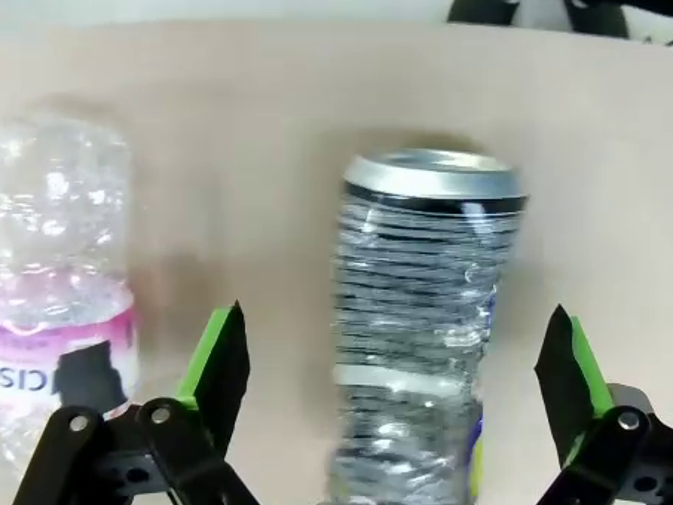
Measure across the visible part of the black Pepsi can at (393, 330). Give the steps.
True size: about 4.0 cm
Edges: (335, 324), (487, 340)
Size in the image = sqrt((487 - 335)^2 + (340 - 324)^2) = 153 px
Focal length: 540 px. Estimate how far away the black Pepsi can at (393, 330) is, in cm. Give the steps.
Distance = focal length * true size / size in the image = 540 * 4.0 / 153 = 14.1 cm
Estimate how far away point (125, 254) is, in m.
0.181
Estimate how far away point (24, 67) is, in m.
0.171
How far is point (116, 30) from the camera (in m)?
0.168
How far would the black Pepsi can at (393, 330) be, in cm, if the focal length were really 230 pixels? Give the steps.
Distance = focal length * true size / size in the image = 230 * 4.0 / 153 = 6.0 cm
